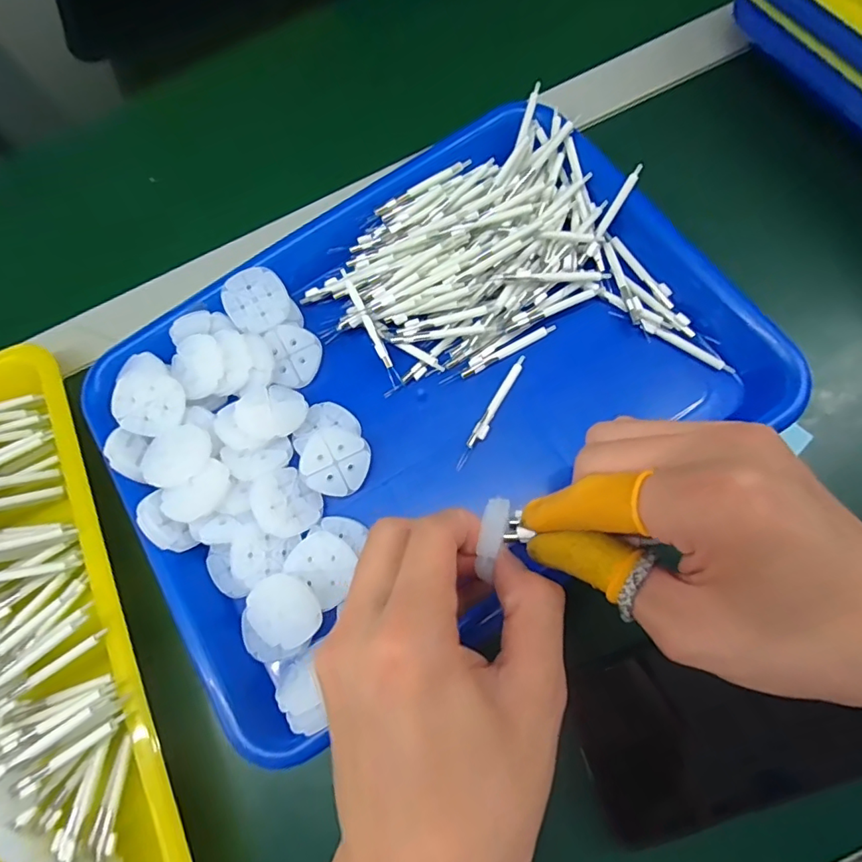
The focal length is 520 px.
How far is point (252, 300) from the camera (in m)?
0.297
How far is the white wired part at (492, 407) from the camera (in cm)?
28.7
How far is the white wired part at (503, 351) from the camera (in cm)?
29.7
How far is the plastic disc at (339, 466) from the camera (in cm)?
27.5
